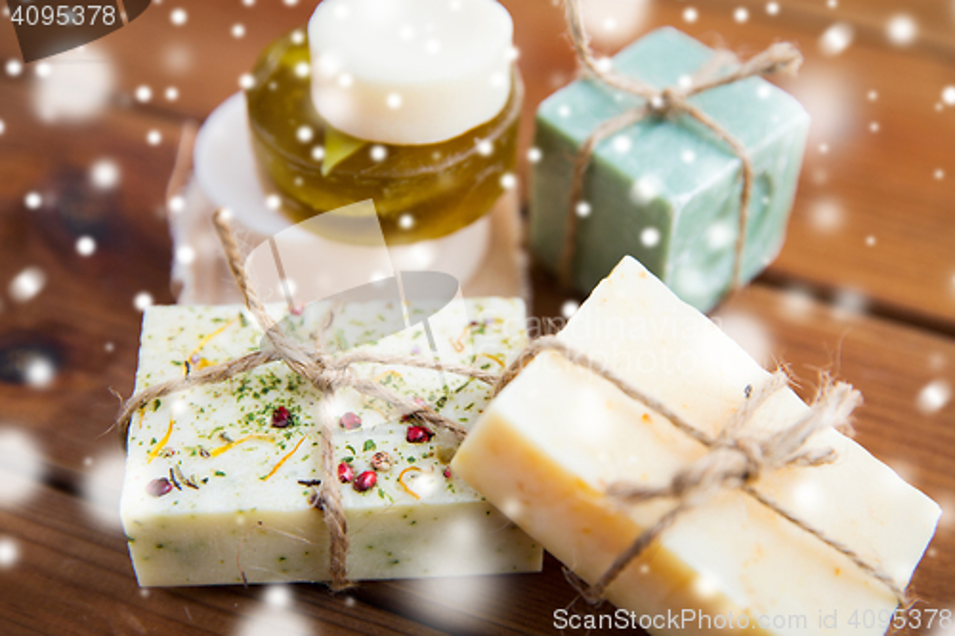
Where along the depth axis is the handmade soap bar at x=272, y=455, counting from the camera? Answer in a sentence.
It's roughly 304mm from the lens.
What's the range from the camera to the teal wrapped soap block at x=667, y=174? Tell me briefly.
Roughly 338mm.
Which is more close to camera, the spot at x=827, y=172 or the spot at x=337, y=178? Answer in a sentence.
The spot at x=337, y=178 is the nearer one.
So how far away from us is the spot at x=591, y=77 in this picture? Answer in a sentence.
It's roughly 360mm from the lens.
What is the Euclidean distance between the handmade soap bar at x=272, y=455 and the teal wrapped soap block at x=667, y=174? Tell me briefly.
Approximately 117mm.
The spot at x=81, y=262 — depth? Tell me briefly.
Roughly 376mm.
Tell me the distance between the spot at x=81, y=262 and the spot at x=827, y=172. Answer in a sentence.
My estimate is 213mm.
